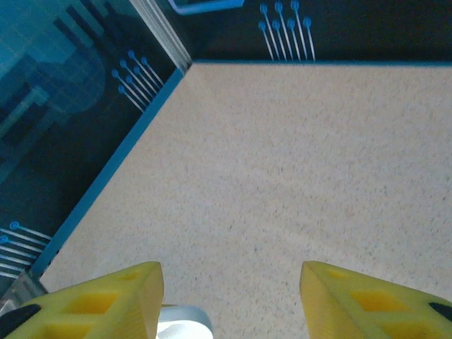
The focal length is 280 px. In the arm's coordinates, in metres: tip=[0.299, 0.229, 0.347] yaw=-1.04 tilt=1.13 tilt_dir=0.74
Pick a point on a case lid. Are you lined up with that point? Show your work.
Case lid: pixel (181, 321)
Going straight down, the gripper lands: below the image
Error right in the image ≈ -0.041 m
Error up in the image ≈ -0.007 m (measured parallel to the ground, though from here the point appears above the landing spot)
Image right, in the arm's axes = (cos(yaw), sin(yaw)) = (cos(-1.04), sin(-1.04)) = (0.506, -0.862)
Image up, in the arm's axes = (-sin(yaw), cos(yaw)) = (0.862, 0.506)
Move = error right * image right + error up * image up = -0.041 * (0.506, -0.862) + (-0.007) * (0.862, 0.506) = (-0.027, 0.032) m
Goal = tip + move = (0.299, 0.229) + (-0.027, 0.032) = (0.272, 0.261) m
Length of the move = sqrt((-0.027)^2 + 0.032^2) = 0.042 m
Lined up (within 0.02 m)? 0.042 >= 0.02, so no
